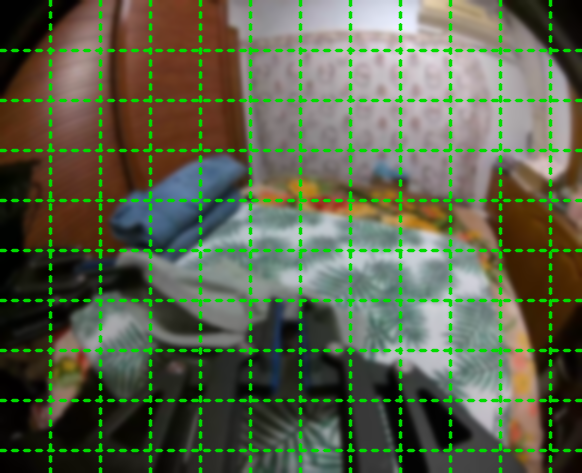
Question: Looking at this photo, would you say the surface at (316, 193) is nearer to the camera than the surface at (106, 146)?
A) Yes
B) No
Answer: B

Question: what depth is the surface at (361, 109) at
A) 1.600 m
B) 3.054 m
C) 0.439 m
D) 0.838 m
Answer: A

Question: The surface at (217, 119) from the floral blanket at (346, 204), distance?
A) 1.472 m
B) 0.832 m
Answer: B

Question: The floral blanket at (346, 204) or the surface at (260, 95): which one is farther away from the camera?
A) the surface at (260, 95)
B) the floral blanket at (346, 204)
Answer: A

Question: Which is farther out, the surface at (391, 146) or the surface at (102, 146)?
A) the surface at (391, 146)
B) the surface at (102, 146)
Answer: A

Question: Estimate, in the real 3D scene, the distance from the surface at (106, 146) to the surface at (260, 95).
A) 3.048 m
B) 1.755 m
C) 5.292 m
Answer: B

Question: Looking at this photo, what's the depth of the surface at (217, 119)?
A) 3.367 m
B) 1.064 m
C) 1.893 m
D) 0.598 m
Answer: B

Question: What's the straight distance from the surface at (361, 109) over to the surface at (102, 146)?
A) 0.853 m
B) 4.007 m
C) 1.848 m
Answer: C

